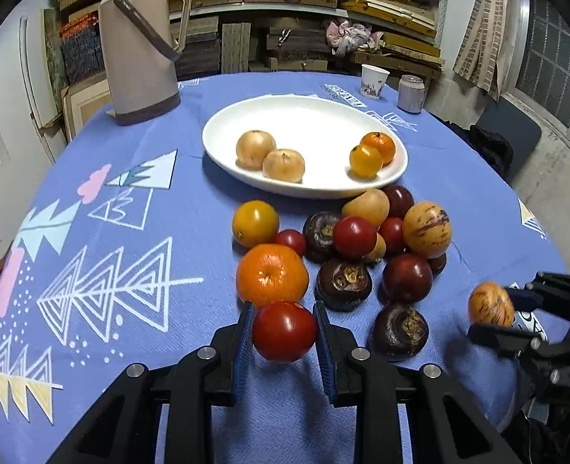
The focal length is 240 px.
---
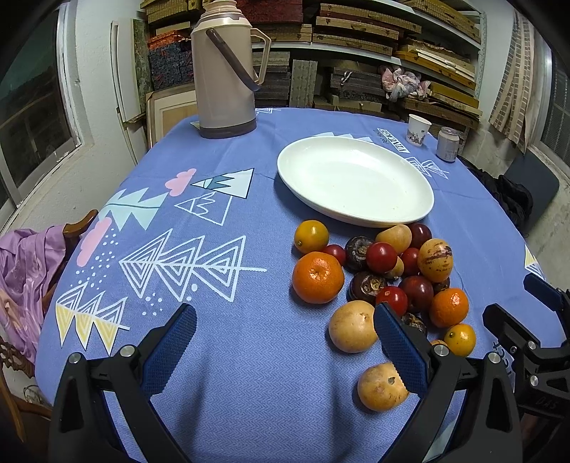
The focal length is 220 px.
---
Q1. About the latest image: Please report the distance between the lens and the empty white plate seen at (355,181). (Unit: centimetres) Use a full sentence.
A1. From the look of it, the empty white plate seen at (355,181) is 34.5 centimetres from the camera.

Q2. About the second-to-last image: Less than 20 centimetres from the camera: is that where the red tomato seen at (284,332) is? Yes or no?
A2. yes

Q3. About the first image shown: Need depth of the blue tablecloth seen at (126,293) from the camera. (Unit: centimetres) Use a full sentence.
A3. Seen from the camera, the blue tablecloth seen at (126,293) lies at a depth of 16.2 centimetres.

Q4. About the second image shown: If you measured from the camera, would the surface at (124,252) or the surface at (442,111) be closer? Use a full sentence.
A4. Depth-wise, of the surface at (124,252) and the surface at (442,111), the nearer is the surface at (124,252).

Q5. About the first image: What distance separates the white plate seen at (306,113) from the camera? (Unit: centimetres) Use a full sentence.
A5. The camera sees the white plate seen at (306,113) at a depth of 36.4 centimetres.

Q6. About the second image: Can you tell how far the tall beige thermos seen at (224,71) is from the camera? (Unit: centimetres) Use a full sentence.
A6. The distance between the lens and the tall beige thermos seen at (224,71) is 36.6 centimetres.

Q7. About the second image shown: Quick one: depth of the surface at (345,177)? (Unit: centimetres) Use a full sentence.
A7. Looking through the camera, the surface at (345,177) is about 35.3 centimetres away.

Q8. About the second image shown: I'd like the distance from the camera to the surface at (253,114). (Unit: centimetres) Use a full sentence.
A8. Seen from the camera, the surface at (253,114) lies at a depth of 50.6 centimetres.

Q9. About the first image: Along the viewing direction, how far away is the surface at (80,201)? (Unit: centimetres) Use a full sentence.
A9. The distance from the camera to the surface at (80,201) is 23.4 centimetres.

